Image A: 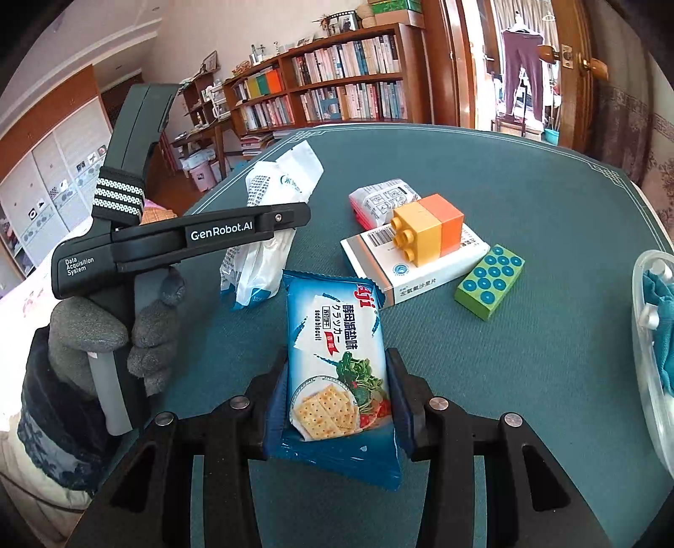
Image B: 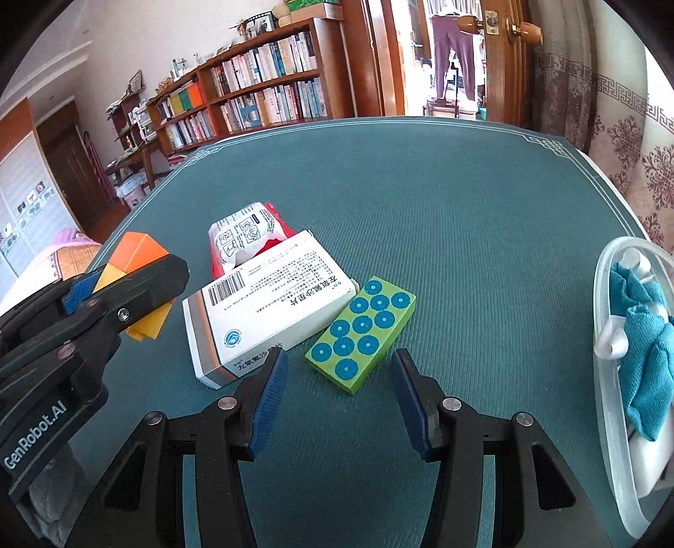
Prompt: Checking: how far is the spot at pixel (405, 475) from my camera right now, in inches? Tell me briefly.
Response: 3.5 inches, roughly.

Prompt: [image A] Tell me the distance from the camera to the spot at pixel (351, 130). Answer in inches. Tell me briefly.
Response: About 18.6 inches.

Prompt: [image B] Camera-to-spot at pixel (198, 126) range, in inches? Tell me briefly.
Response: 53.2 inches from the camera.

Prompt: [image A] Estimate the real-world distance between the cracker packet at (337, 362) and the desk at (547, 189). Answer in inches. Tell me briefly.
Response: Just about 13.0 inches.

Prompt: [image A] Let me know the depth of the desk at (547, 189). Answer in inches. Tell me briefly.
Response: 9.0 inches from the camera.

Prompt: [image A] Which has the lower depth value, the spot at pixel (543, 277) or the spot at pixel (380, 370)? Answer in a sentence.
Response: The spot at pixel (380, 370) is closest.

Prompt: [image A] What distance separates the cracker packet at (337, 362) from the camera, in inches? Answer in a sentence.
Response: Its depth is about 3.9 inches.

